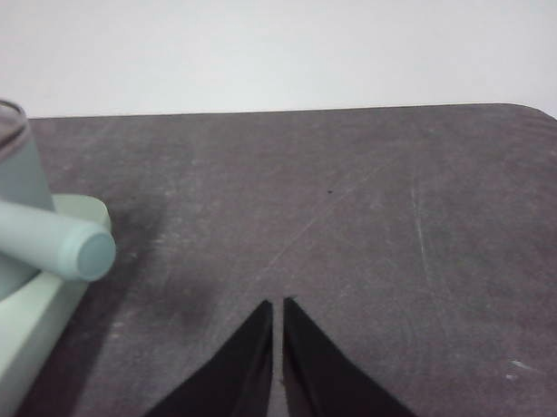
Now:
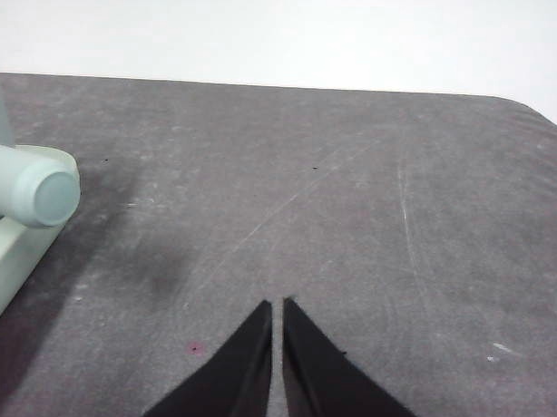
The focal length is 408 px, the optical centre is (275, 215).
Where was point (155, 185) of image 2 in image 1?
[180, 220]
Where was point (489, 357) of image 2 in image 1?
[508, 375]
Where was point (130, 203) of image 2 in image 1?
[157, 240]
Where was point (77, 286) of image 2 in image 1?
[114, 325]
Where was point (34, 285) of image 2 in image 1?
[76, 325]
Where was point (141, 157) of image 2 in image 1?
[165, 193]
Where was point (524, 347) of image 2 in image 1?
[543, 363]
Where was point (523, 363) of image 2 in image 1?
[542, 380]
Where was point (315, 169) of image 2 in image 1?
[330, 192]
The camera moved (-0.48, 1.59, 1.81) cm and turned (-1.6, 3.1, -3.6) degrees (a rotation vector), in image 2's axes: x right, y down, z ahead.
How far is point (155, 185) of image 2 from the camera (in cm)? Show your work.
Same point in image 1: (180, 220)
Lens distortion: small
With the camera's turn undone = (180, 220) rotated by (1.6, -3.1, 3.6) degrees = (157, 202)
Parallax in y = 202 − 185 = 17 px
Pixels from centre = 202 − 215 = -13 px
Depth = (focal length × move down − pixels from centre × move ahead) / parallax = (408 × 1.59 − (-13) × 1.81) / 17 = (648.72 − (-23.53)) / 17 = 672.25 / 17 = 39.5 cm
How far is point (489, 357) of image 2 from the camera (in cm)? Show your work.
Same point in image 1: (508, 375)
Lens distortion: small
With the camera's turn undone = (508, 375) rotated by (1.6, -3.1, 3.6) degrees = (468, 371)
Parallax in x = 468 − 489 = -21 px
Pixels from centre = 468 − 275 = 193 px
Depth = (focal length × move right − pixels from centre × move ahead) / parallax = (408 × (-0.48) − 193 × 1.81) / (-21) = (-195.84 − 349.33) / (-21) = -545.17 / (-21) = 26.0 cm
